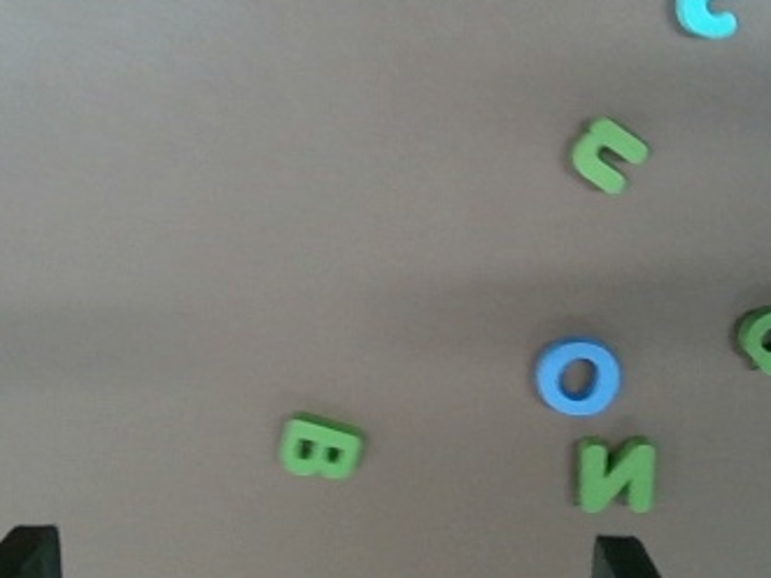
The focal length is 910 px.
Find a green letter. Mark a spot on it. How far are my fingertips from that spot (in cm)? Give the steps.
Where the fingertips would meet: at (327, 577), depth ≈ 16.4 cm
Green letter: at (606, 476), depth ≈ 38.1 cm
Forward = object depth − fingertip depth = 38.1 − 16.4 = 21.7 cm
Right of the fingertips ≈ 10.4 cm
Down from the fingertips ≈ 3.9 cm
Total distance = √(forward² + right² + down²) = √(21.7² + 10.4² + 3.9²) = 24.4 cm
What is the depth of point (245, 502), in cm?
39.4
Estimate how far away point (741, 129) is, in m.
0.35
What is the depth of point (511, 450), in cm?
38.7
